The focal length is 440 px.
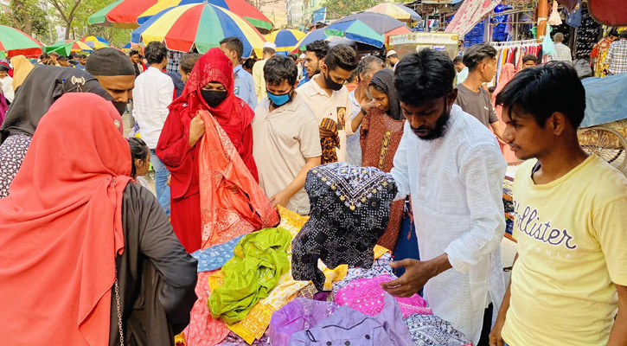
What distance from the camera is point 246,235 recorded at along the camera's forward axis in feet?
8.81

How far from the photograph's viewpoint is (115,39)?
4638cm

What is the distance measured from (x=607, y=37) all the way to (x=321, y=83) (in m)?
8.49

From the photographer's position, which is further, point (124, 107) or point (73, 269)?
point (124, 107)

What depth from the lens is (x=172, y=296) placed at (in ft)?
5.34

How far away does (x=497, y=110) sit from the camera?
225 inches

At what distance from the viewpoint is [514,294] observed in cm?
165

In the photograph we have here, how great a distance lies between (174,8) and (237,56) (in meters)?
1.79

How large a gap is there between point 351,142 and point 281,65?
3.89 ft

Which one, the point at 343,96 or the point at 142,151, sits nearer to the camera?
the point at 142,151

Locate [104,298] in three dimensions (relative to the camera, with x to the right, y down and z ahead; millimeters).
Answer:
(-728, 438, 1546)

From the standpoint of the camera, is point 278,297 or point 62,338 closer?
point 62,338

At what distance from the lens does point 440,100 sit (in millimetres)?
1735

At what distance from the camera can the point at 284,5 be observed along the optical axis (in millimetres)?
63156

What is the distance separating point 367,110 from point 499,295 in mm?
1710

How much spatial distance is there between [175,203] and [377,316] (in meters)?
1.68

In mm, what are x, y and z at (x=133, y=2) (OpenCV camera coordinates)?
(-2900, -2753, 7160)

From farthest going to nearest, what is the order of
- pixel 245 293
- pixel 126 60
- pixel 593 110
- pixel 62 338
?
pixel 593 110
pixel 126 60
pixel 245 293
pixel 62 338

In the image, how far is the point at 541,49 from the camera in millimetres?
7973

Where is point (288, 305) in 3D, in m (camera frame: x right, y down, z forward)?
(-0.12, 0.61, 2.04)

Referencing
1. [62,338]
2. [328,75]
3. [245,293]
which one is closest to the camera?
[62,338]

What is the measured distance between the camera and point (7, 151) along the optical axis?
2.28 m

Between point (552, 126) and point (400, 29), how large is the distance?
30.2 feet
